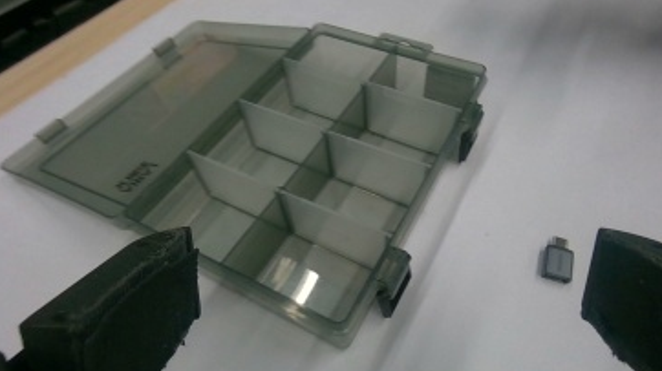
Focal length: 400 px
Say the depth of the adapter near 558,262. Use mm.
215 millimetres
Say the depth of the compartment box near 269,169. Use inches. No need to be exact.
11 inches
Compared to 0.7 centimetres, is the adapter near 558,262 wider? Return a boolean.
true
